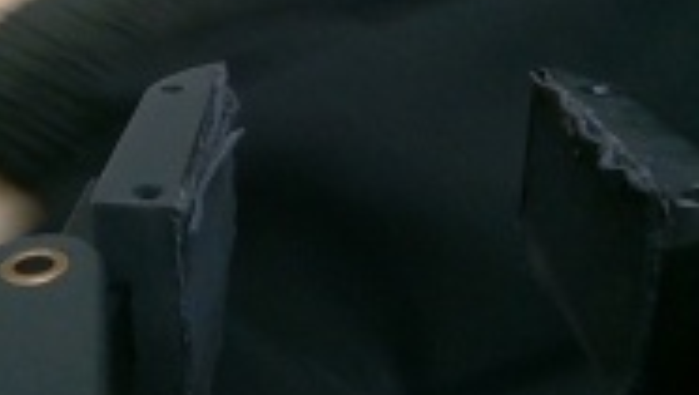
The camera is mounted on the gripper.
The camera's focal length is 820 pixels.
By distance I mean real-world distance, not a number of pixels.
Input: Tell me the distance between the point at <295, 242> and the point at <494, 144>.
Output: 6.8 cm
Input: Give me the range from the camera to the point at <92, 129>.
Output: 22.7 cm
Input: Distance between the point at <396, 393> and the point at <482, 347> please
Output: 2.7 cm
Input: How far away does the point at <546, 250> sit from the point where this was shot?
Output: 10.5 cm
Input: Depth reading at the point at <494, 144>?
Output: 24.7 cm
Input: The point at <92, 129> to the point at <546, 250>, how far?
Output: 15.8 cm
